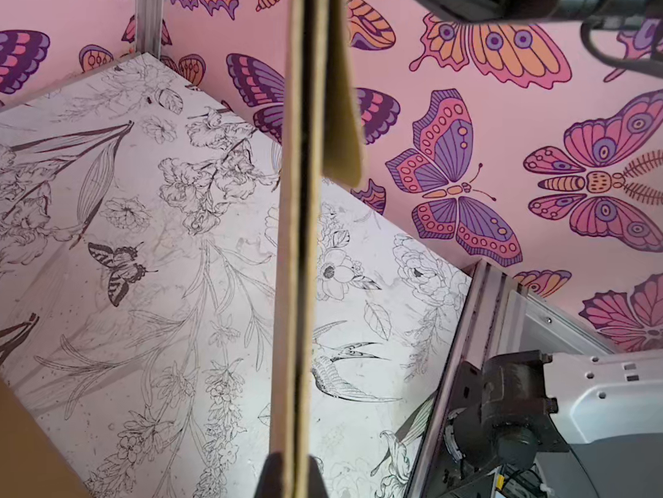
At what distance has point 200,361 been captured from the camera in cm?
46.0

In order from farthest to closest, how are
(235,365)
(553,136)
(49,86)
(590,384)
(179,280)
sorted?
(49,86), (553,136), (179,280), (235,365), (590,384)

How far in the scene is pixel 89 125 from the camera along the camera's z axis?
59.7 centimetres

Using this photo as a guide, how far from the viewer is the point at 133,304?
46.7 cm

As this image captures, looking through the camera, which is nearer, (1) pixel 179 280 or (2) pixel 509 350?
(1) pixel 179 280

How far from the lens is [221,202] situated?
1.990 feet

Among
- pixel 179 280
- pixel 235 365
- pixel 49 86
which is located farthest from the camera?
pixel 49 86

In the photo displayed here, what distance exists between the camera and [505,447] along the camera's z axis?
0.412m

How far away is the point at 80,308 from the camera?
44.1 cm

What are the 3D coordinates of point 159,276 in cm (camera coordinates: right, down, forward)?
(-21.8, 3.2, 49.9)

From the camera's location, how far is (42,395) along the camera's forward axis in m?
0.381

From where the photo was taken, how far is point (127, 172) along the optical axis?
0.573 meters

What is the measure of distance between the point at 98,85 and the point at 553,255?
775mm

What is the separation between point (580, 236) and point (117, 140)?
70.3cm

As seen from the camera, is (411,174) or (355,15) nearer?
(355,15)

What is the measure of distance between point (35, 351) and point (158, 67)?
1.753ft

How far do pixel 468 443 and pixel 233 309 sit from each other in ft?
1.010

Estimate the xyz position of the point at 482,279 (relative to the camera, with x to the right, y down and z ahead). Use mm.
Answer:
(243, 46, 709)

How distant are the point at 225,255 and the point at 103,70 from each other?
0.405m

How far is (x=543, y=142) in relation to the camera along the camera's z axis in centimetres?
58.9

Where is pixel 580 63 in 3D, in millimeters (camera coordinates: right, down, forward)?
(294, -208, 524)

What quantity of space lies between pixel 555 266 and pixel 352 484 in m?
0.456

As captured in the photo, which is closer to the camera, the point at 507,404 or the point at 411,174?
the point at 507,404
